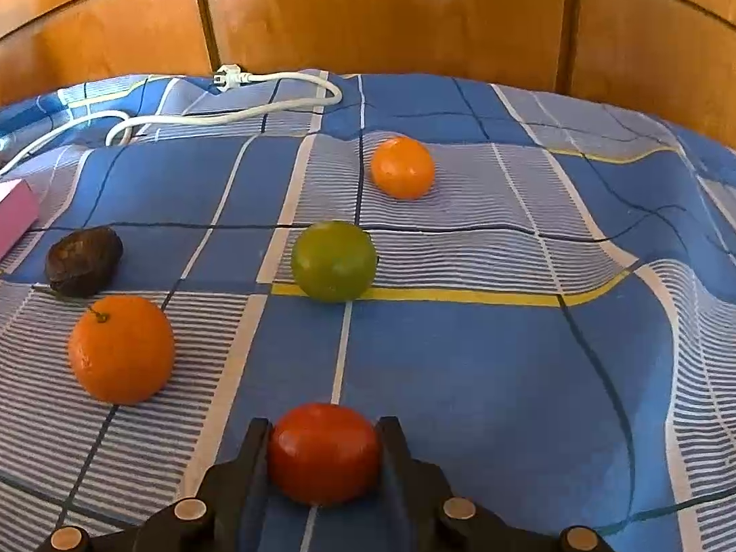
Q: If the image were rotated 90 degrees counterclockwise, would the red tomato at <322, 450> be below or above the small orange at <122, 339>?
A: Above.
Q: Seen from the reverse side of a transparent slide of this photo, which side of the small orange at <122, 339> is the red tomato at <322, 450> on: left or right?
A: Left.
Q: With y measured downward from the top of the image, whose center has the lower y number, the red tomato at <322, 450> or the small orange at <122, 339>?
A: The small orange.
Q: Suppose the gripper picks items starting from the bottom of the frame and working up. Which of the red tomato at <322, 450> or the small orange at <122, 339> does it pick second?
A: The small orange.
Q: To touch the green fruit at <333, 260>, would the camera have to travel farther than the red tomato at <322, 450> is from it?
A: Yes.
